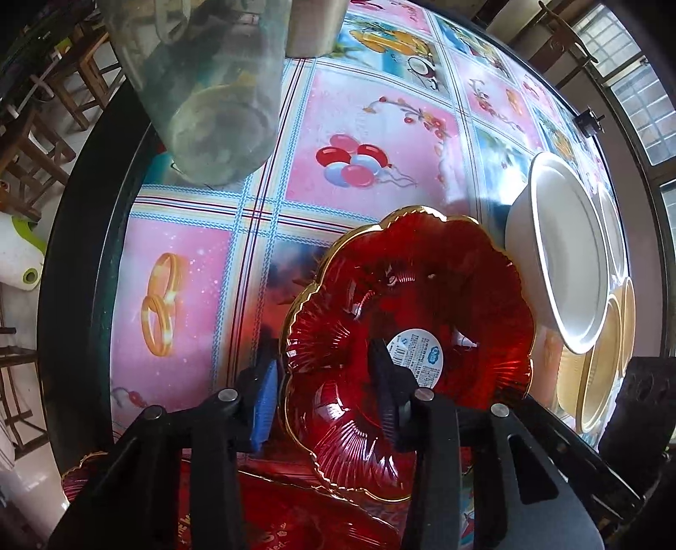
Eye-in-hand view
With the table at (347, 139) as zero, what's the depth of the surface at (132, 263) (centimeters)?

-3.5 centimeters

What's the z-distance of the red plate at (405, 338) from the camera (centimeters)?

14.0 centimeters

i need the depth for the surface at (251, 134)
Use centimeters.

10.9 centimeters

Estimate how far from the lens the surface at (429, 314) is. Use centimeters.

14.5 centimeters

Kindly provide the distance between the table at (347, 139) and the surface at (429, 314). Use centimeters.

12.1 centimeters

